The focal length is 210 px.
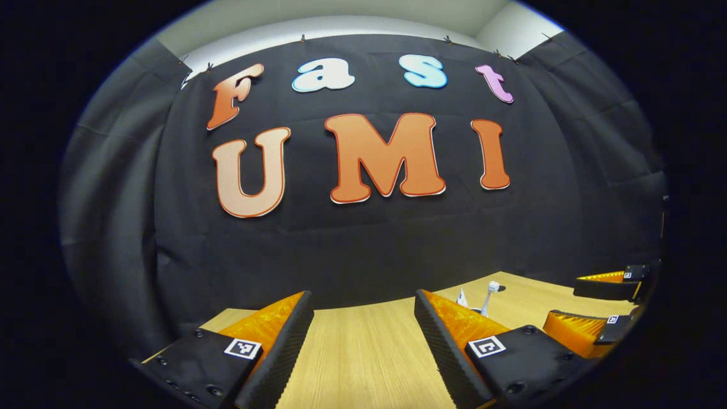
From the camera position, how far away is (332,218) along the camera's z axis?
1.672 feet

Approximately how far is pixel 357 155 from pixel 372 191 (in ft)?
0.366

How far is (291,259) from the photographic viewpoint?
0.487m

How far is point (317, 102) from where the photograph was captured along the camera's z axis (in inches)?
20.31

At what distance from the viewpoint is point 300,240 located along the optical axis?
0.492m

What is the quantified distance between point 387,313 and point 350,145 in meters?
0.506

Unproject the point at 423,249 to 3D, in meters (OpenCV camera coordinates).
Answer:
(0.164, 0.138, 0.522)

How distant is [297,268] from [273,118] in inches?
18.94

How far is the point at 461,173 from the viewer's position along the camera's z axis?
21.40 inches

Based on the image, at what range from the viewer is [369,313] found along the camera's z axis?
465mm

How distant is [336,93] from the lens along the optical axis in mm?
523

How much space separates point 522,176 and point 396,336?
710 mm

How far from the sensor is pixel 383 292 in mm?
509

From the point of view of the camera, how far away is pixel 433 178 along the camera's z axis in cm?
53.0

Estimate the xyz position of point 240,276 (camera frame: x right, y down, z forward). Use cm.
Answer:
(-35.1, 22.7, 47.2)

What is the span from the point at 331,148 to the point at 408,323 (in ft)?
1.784

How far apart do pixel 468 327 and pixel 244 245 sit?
55.4 centimetres

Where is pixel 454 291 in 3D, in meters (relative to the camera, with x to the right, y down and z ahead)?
(0.273, 0.291, 0.515)
